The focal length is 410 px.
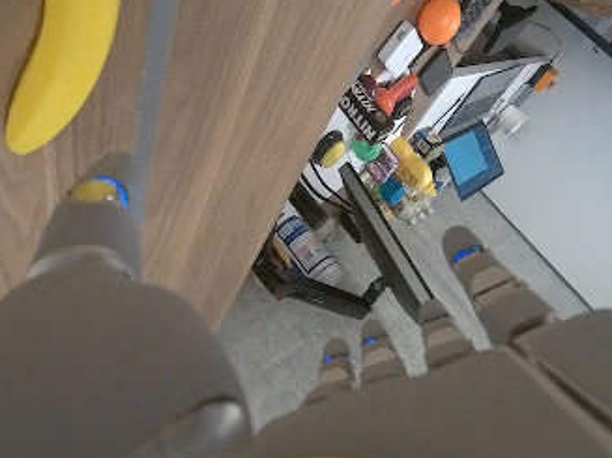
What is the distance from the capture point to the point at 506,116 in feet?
6.361

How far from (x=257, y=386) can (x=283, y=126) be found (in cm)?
75.8

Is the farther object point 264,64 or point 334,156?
point 334,156

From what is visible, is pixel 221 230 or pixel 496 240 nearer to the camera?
pixel 221 230

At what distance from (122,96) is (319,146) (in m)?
0.696

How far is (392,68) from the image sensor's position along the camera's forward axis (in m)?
0.893

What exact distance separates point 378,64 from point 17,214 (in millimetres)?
762

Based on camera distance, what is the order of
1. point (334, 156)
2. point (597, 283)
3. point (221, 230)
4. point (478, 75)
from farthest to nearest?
1. point (597, 283)
2. point (478, 75)
3. point (334, 156)
4. point (221, 230)

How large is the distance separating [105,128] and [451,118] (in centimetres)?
138.4

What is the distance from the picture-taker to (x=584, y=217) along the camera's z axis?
6.626ft

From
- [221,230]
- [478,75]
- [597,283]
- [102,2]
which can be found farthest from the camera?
[597,283]

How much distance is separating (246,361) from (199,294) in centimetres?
46.0

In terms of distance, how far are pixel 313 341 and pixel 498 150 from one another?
1480 mm

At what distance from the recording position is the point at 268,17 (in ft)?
1.162

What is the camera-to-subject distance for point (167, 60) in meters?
0.313

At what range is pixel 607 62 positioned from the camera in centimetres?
184.6

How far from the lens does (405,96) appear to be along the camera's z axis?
1035mm

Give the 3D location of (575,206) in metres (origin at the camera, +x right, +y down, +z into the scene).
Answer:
(1.252, -0.084, 2.038)

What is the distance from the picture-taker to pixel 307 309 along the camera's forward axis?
1286 mm

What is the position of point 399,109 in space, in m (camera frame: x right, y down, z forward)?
(0.224, -0.262, 1.060)

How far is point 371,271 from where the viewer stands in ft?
4.914

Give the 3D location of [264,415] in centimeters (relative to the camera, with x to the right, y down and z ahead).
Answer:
(-10.7, 44.3, 101.9)

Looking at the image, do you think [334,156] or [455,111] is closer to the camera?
[334,156]
